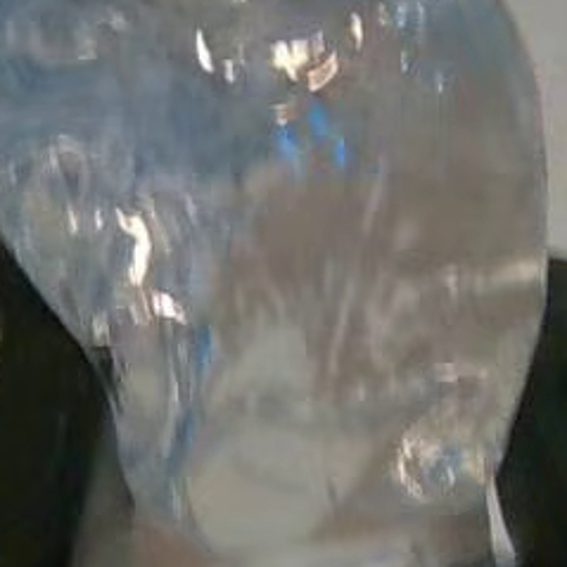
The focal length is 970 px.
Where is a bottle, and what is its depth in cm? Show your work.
Position in the image: (238, 69)
Opposite edges: (22, 261), (520, 45)
Size in pixels = √((520 - 22)² + (261 - 45)²) = 543 px
Actual size ≈ 5.0 cm
Depth = focal length × actual size / size in pixels = 970 × 5.0 / 543 = 8.9 cm
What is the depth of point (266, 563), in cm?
7.9
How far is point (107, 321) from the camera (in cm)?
8.0
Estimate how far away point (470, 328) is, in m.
0.079
